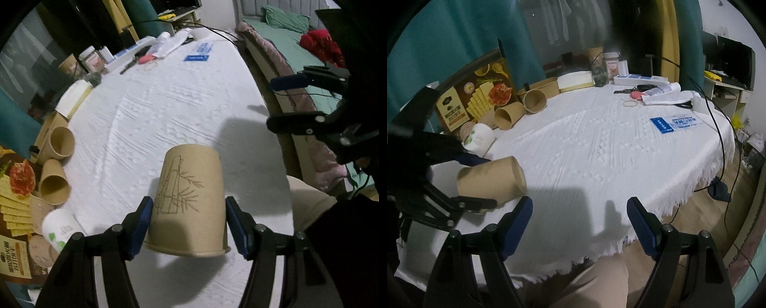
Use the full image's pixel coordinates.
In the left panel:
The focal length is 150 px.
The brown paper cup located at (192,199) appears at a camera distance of 3.6 in.
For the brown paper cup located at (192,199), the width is 2.0 in.
